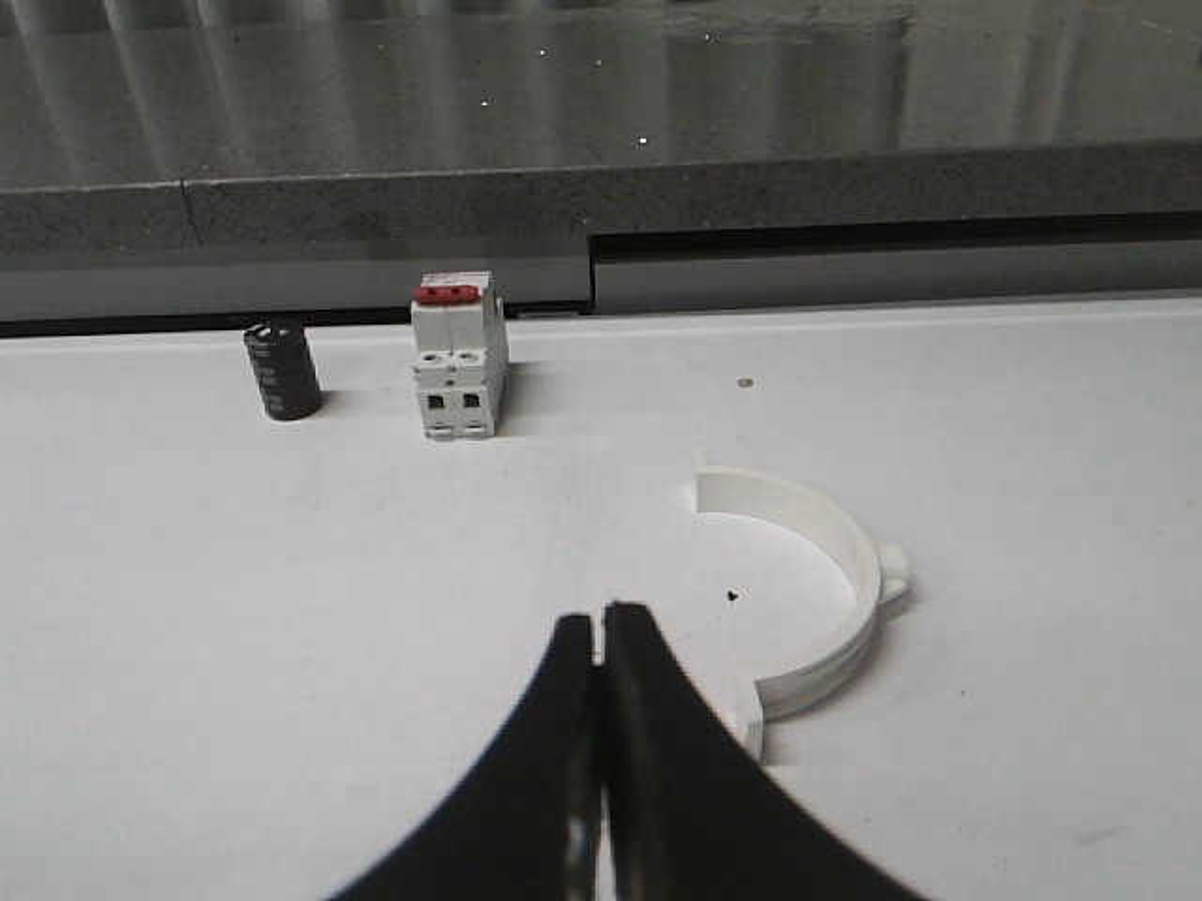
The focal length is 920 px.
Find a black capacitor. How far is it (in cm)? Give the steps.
Pixel: (277, 346)
Endpoints: (270, 321), (296, 417)
Size in the image = √((296 - 270)² + (417 - 321)²) = 99 px
True size ≈ 5.1 cm
Distance from the camera = focal length × true size / size in the image = 920 × 5.1 / 99 = 47.4 cm
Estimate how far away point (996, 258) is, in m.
0.557
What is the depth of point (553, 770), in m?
0.078
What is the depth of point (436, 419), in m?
0.459
